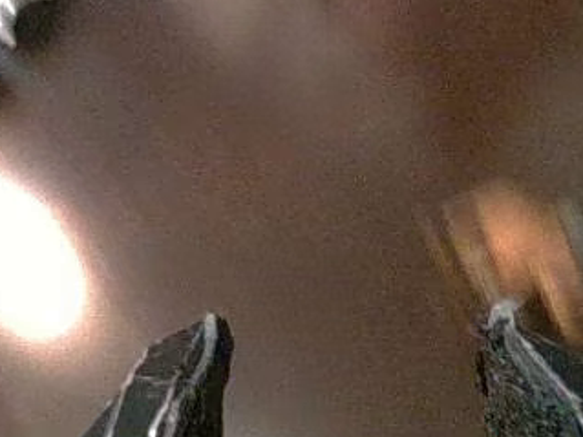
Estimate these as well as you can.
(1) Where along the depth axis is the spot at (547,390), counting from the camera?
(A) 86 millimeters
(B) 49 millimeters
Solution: A
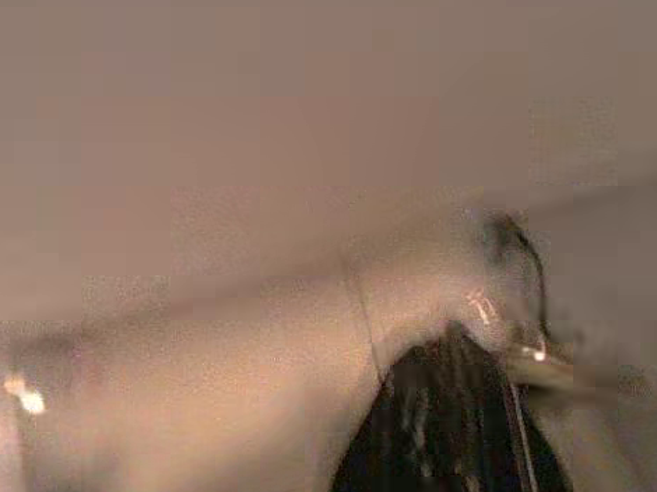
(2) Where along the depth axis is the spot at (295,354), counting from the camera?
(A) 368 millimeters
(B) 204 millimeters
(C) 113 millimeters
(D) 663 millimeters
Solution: D
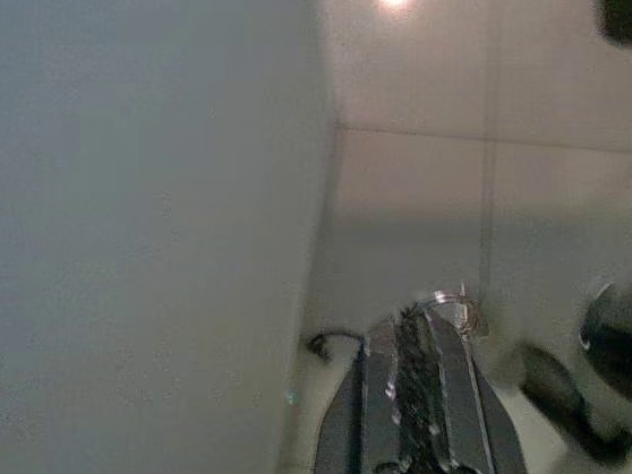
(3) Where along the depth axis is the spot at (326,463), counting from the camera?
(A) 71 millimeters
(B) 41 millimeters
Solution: A
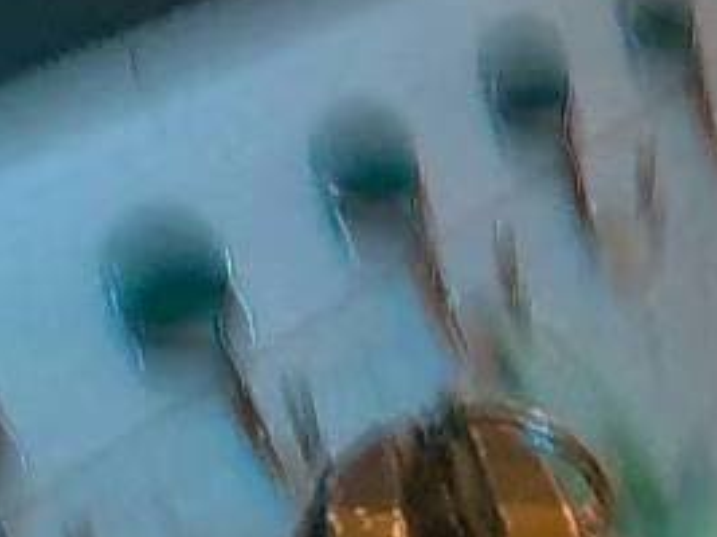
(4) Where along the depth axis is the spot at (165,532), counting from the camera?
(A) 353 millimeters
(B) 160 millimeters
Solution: B
